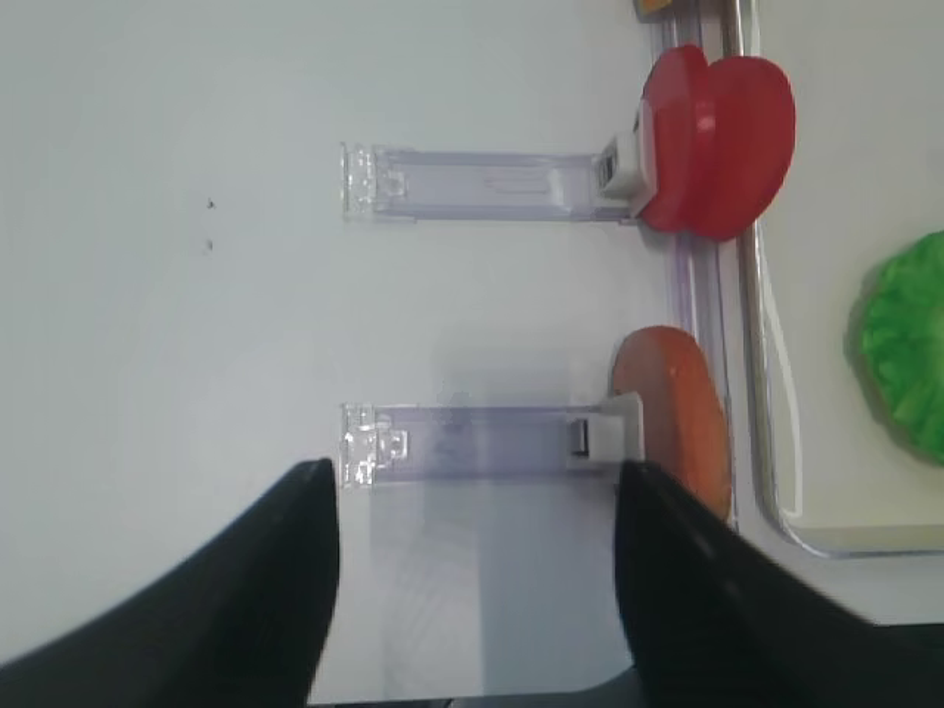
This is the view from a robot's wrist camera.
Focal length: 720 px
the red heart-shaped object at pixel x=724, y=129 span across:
5.8cm
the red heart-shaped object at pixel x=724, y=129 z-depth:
30.6cm
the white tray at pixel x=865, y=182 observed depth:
38.8cm
